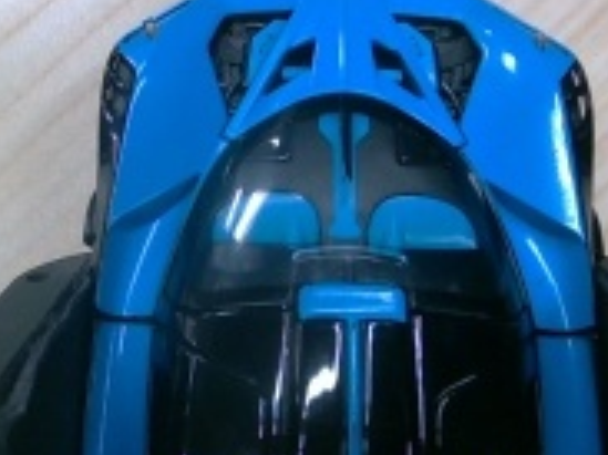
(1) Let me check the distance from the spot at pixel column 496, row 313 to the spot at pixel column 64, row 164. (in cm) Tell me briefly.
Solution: Around 8.0 cm, point to point.
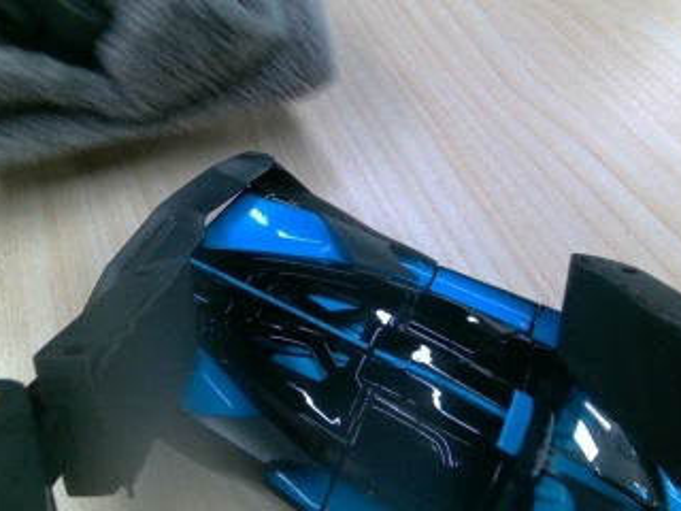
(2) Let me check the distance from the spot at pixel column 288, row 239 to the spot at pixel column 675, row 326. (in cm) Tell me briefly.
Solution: Around 7.7 cm, point to point.
